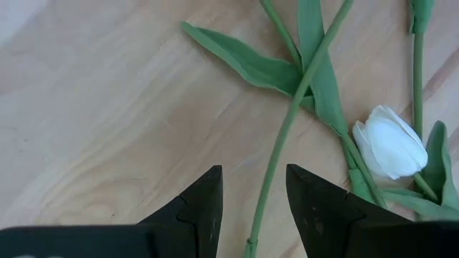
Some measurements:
- The white tulip located at 391,144 width (centimetres)? Reply in plain English.
- Looks like 3.3 cm.
- How distant is the green stem located at 276,153 from the white tulip located at 391,144 (centimetres)? Reply in plain English.
- It comes to 6.4 cm.
- Estimate depth: the green stem located at 276,153. (in centimetres) Reply in plain English.
- 13.4 cm or so.
